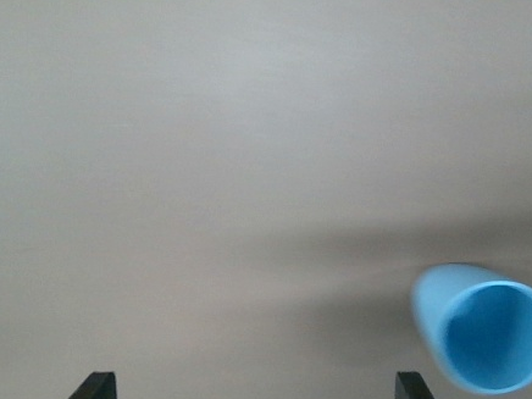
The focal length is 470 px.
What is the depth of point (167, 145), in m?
0.41
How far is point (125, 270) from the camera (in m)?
0.44
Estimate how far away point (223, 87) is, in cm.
40.1
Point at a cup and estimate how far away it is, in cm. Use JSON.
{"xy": [500, 337], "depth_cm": 36.1}
